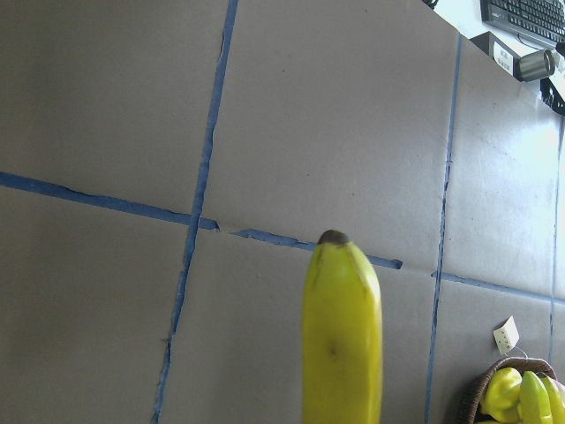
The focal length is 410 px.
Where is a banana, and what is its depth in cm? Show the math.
Position in the image: (342, 315)
Edge pixels: (302, 326), (381, 326)
Apparent size = 381 − 302 = 79 px
Real size ≈ 2.7 cm
Distance = focal length × real size / apparent size = 410 × 2.7 / 79 = 14.0 cm
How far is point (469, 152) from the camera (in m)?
0.67
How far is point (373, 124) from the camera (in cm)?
54.1
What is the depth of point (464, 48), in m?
0.68
